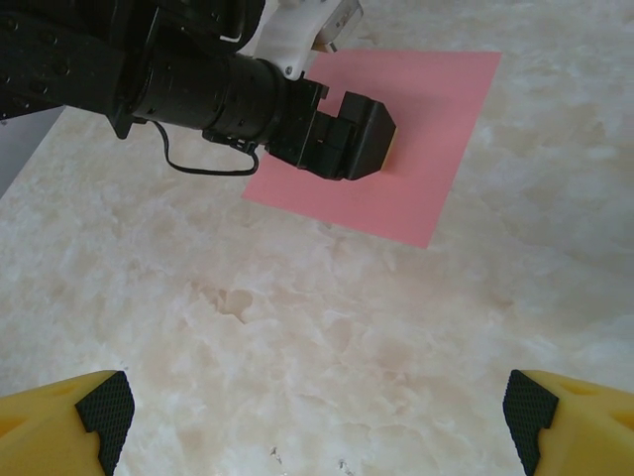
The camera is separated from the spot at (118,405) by 8.8 cm.
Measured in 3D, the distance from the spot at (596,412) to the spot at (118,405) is 9.7 cm.
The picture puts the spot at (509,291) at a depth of 26.4 cm.
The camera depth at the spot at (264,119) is 26.8 cm.
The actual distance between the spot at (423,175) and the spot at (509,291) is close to 11.7 cm.
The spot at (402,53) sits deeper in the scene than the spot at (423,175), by 6.4 cm.
